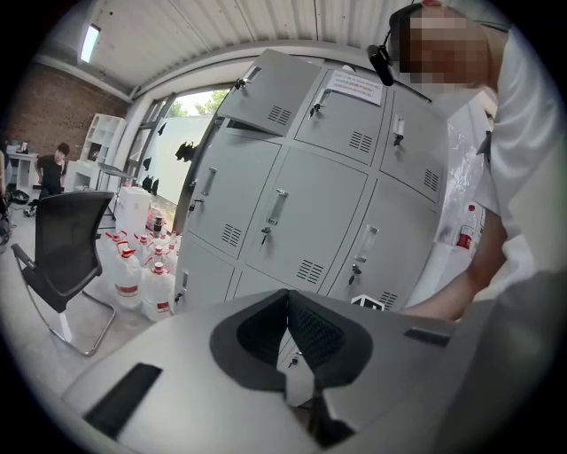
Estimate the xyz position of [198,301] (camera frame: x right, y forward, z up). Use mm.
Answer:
(-391, 496, -341)

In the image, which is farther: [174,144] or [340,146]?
[174,144]

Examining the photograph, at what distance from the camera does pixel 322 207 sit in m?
0.391

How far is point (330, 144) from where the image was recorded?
1.242ft

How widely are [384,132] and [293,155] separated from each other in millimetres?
334

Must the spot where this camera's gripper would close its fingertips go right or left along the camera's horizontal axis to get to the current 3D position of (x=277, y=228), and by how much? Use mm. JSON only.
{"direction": "left", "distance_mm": 33}

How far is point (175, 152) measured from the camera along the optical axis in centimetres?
143.1

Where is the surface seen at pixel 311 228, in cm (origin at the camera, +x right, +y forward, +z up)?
(7.8, 39.9, -0.5)

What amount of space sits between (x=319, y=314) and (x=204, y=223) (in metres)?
0.525

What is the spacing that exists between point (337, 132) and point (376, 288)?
0.526 m

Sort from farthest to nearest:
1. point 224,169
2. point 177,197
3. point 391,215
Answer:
point 177,197 > point 224,169 > point 391,215

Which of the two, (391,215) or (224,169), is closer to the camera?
(391,215)

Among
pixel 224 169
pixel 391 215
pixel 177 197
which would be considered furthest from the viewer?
pixel 177 197

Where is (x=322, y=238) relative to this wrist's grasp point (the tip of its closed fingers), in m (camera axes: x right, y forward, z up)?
(0.104, 0.283, 0.019)

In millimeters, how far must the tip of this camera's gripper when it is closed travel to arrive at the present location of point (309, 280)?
325

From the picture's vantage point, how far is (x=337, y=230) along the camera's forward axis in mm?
385

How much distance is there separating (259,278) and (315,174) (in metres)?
0.389

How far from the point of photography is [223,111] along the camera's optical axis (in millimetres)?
351

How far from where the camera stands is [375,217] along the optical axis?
0.362 m

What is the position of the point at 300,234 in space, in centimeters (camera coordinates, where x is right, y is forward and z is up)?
(4.6, 40.5, -2.4)

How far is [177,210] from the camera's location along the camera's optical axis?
1.400m

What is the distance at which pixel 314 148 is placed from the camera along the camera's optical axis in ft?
1.274

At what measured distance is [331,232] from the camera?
0.388 metres

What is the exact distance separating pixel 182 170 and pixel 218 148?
147.9 centimetres

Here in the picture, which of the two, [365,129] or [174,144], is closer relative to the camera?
[365,129]

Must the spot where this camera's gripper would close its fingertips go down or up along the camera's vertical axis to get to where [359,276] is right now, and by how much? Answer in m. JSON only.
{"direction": "down", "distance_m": 0.102}

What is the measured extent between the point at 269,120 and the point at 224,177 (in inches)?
10.16
